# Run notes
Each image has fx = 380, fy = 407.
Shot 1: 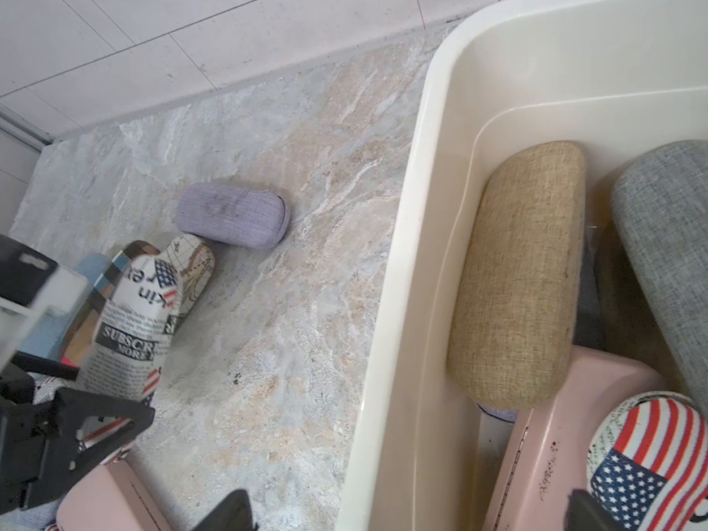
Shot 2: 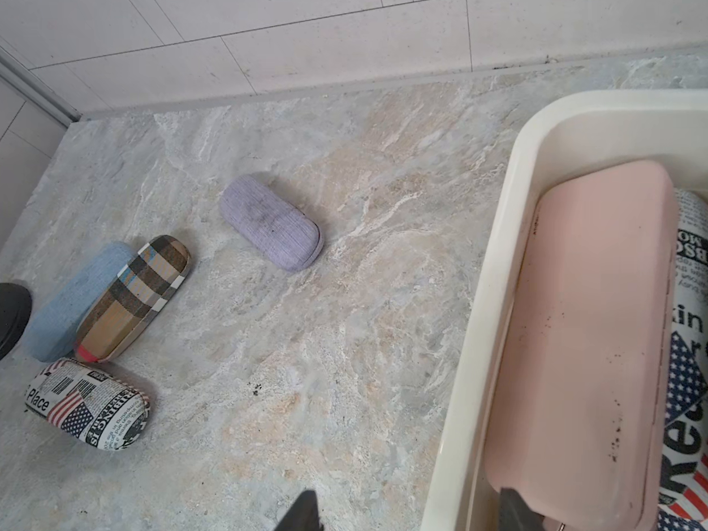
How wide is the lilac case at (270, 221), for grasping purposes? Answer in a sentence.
It's about 2.4 inches across.
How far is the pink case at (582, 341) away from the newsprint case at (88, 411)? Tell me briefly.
Estimated: 18.7 inches.
